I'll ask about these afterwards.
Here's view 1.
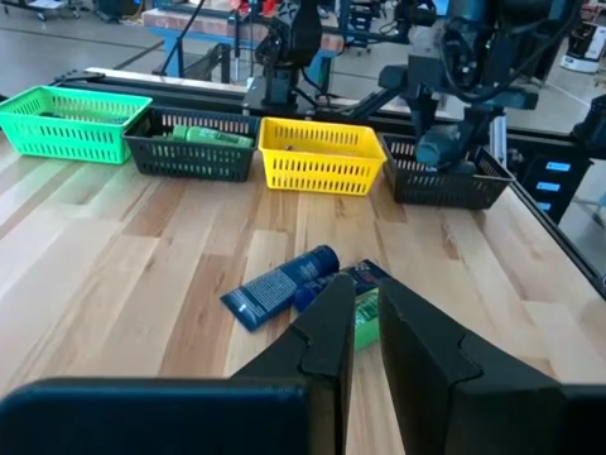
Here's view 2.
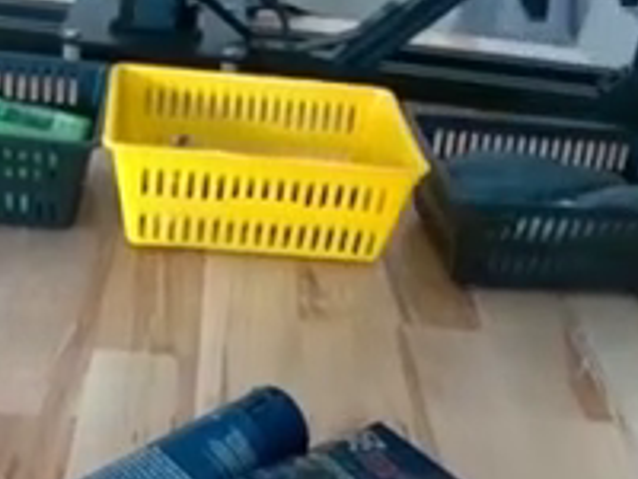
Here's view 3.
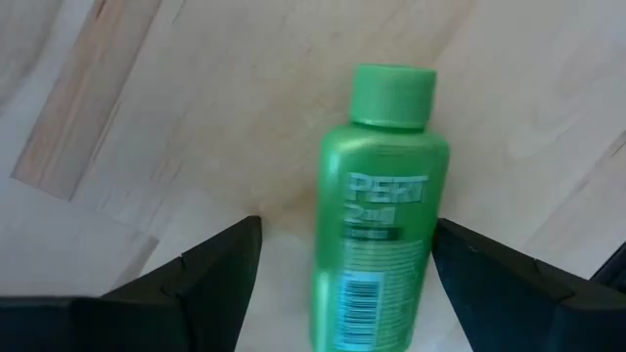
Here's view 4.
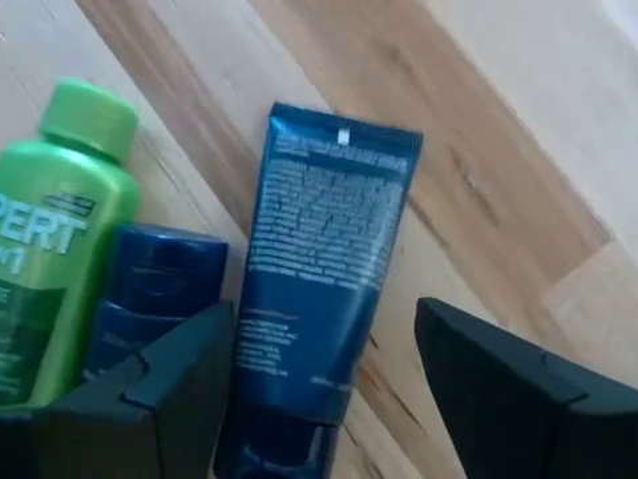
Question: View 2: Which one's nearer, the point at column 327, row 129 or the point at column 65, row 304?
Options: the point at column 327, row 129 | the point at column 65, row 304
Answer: the point at column 65, row 304

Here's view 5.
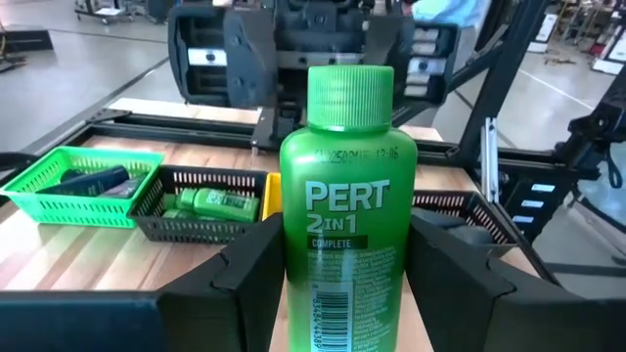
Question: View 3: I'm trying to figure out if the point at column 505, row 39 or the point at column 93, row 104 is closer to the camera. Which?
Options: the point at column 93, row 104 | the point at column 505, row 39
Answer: the point at column 93, row 104

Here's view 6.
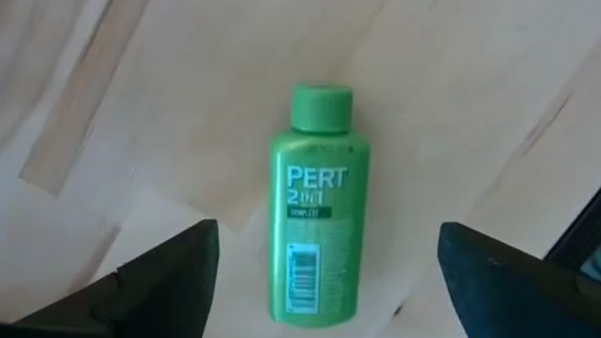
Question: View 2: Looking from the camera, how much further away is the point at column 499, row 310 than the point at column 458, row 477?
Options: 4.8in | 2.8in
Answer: 4.8in

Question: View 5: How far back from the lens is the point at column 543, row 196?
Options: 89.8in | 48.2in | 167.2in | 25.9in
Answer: 25.9in

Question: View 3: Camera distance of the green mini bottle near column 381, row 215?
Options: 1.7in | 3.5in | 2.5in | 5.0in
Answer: 3.5in

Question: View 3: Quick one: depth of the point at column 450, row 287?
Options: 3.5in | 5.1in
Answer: 3.5in

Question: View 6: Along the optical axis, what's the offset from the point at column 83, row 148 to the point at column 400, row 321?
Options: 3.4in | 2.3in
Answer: 2.3in

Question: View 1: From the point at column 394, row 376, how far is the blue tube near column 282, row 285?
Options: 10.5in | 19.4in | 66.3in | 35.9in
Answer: 10.5in

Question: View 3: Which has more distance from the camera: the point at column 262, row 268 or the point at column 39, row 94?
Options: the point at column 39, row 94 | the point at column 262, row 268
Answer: the point at column 262, row 268

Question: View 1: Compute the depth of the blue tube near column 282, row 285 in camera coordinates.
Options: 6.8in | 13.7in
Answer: 13.7in

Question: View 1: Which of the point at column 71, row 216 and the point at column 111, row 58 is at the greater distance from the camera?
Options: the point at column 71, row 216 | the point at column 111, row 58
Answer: the point at column 111, row 58

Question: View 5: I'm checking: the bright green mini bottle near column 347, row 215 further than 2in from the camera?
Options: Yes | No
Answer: Yes

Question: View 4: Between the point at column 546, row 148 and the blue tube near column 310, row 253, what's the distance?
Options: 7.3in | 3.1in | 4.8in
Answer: 3.1in

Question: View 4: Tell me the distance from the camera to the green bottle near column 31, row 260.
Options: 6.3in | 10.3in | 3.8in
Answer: 3.8in

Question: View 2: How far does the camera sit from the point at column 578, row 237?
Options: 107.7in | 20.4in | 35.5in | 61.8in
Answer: 20.4in

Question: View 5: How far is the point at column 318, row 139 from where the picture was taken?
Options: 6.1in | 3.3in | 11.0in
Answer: 3.3in

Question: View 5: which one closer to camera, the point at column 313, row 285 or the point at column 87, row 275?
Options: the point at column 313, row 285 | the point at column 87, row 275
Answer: the point at column 313, row 285

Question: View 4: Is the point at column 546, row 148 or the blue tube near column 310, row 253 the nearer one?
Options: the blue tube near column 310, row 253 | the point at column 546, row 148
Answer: the blue tube near column 310, row 253

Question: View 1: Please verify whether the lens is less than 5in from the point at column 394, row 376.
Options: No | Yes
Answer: Yes

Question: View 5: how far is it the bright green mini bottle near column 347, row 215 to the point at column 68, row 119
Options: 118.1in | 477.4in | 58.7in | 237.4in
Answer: 118.1in

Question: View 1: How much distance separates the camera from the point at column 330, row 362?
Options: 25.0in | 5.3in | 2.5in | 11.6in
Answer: 2.5in

